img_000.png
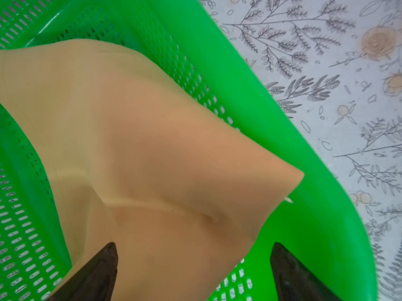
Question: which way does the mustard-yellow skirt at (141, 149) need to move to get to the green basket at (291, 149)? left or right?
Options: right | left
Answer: right

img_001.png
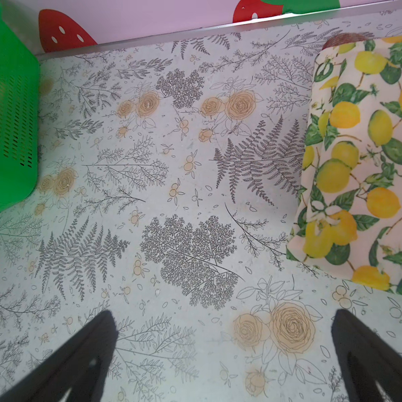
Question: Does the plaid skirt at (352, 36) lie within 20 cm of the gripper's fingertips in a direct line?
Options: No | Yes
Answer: No

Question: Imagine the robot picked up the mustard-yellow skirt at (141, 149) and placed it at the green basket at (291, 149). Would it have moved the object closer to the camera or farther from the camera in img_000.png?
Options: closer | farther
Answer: closer

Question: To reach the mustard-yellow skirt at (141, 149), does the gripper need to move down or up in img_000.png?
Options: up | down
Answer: up

